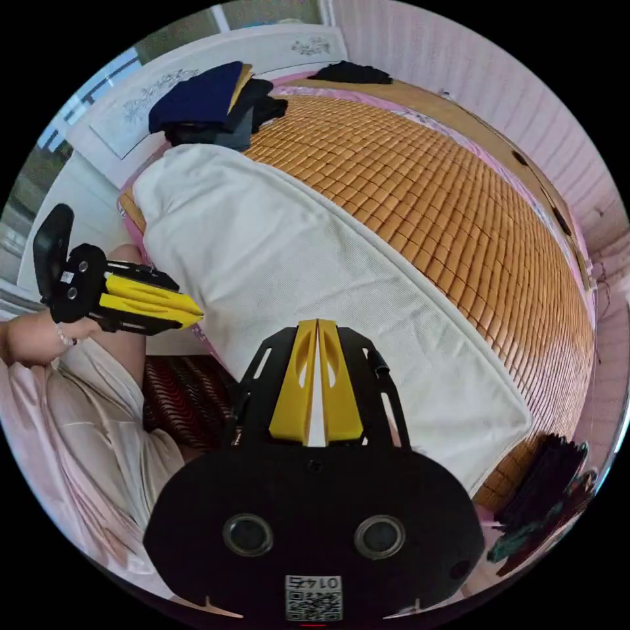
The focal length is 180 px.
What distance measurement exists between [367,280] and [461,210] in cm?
27.0

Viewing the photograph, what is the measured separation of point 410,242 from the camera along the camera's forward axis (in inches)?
9.42

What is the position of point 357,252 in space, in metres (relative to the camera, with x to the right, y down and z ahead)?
(0.055, -0.091, 0.228)

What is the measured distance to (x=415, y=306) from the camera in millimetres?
214

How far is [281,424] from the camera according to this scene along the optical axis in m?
0.061

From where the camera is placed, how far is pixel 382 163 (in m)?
0.272

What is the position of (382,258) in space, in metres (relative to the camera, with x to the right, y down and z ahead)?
(0.090, -0.084, 0.226)

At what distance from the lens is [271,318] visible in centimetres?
22.0

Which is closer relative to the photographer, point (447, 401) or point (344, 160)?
point (447, 401)

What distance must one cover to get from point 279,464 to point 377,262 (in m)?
0.236

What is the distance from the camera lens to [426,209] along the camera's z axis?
0.825 ft

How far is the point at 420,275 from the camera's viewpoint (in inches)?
8.70

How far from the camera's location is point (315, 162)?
276 mm

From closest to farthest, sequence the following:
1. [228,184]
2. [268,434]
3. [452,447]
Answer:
[268,434], [452,447], [228,184]

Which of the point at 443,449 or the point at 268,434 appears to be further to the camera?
the point at 443,449

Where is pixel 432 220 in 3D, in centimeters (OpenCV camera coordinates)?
(19.8, -17.0, 24.5)

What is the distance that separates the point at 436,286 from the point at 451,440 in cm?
22.3

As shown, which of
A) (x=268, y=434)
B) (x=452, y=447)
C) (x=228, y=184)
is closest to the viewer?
(x=268, y=434)

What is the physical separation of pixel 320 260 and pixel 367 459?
0.709 ft

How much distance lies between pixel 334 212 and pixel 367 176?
5.01 inches

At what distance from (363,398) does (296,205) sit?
0.891 ft

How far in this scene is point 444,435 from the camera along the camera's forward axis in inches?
7.32

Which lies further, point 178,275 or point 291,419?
point 178,275
